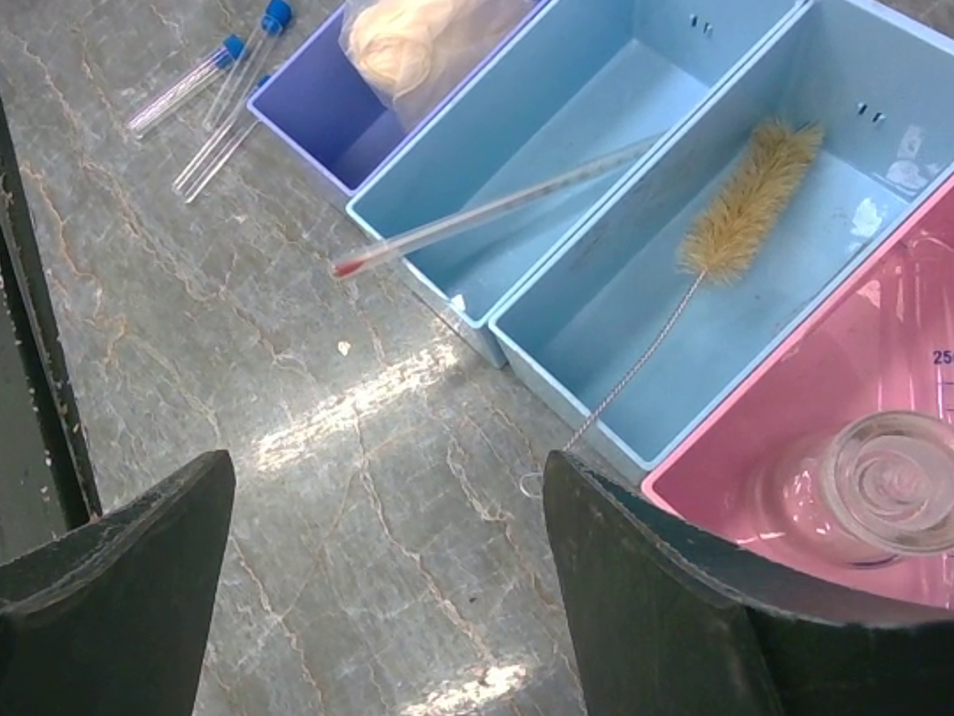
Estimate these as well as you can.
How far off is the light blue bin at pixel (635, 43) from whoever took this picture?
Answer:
The camera sees the light blue bin at pixel (635, 43) at a depth of 325 mm.
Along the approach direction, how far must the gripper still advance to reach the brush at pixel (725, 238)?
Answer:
Only counting the approach direction, the brush at pixel (725, 238) is forward of the fingertip plane by 121 mm.
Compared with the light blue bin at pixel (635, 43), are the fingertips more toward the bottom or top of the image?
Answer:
The fingertips are closer to the bottom edge than the light blue bin at pixel (635, 43).
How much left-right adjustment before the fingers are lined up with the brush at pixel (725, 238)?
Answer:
Measured left/right from the fingertips, the brush at pixel (725, 238) sits 124 mm right.
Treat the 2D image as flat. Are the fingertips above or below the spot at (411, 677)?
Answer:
In the 2D image, the fingertips are above the spot at (411, 677).
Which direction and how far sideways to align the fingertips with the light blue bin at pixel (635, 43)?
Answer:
Laterally, the light blue bin at pixel (635, 43) lies away from the gripper tips by 118 mm right.
